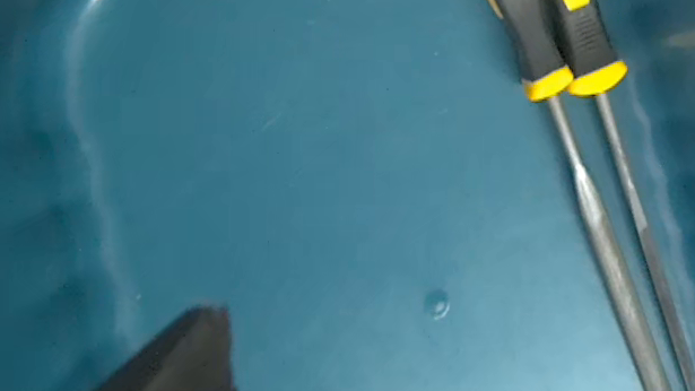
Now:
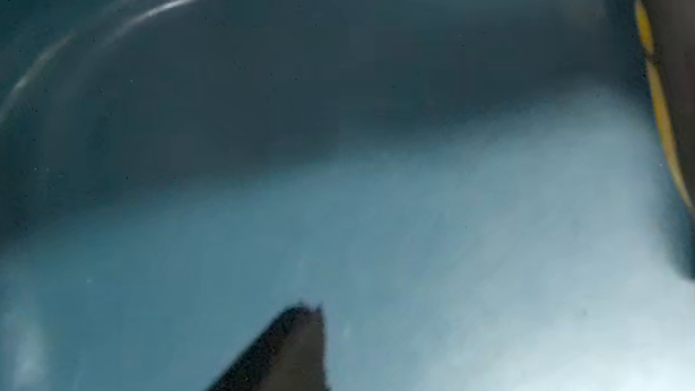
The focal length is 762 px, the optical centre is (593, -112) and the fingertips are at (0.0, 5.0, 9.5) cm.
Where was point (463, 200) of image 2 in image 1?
[365, 44]
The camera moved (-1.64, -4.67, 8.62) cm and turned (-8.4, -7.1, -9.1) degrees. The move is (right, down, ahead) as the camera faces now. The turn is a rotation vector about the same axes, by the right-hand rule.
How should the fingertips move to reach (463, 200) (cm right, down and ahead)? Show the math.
Match in image 1: (365, 44)
Lens distortion: small
With the camera's turn undone = (365, 44) rotated by (8.4, 7.1, 9.1) degrees = (455, -101)
Disparity in y = -101 − 200 = -301 px
Pixels from centre = -101 − (-112) = 11 px
Depth = (focal length × move down − pixels from centre × move ahead) ÷ disparity = (762 × (-4.67) − 11 × 8.62) ÷ (-301) = (-3558.54 − 94.82) ÷ (-301) = -3653.36 ÷ (-301) = 12.1 cm
Right of the camera ≈ -2.1 cm
Down from the camera ≈ 4.6 cm
Offset = (right, down, depth) − fingertips = (-2.1, 4.6, 12.1) − (0.0, 5.0, 9.5) = (-2.1, -0.4, 2.6) cm
Is that point where the fingertips would close? no
